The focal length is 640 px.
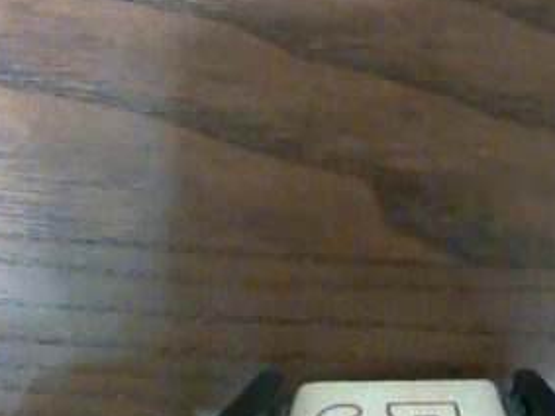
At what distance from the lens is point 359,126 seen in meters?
0.090

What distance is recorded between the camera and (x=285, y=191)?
0.305ft

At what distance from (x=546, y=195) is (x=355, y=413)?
4.1 cm

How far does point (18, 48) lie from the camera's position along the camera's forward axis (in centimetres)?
9.2

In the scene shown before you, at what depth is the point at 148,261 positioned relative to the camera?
0.098 metres

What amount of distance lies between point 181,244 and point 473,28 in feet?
0.170

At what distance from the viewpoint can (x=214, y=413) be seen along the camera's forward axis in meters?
0.102

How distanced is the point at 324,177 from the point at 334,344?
2.6 cm

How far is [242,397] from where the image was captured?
86mm

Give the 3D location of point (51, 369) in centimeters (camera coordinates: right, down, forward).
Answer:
(-3.3, 2.4, 10.3)

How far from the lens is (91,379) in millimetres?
103

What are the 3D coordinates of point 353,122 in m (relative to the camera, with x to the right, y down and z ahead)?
(0.011, -0.012, 0.090)

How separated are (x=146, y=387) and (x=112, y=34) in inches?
2.05

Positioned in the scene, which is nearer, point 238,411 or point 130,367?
point 238,411

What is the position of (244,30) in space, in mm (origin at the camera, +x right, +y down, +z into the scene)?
(-4, -24, 88)

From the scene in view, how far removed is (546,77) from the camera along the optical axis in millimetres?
85

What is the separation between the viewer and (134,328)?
0.329ft

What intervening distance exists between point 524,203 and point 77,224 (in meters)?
0.065
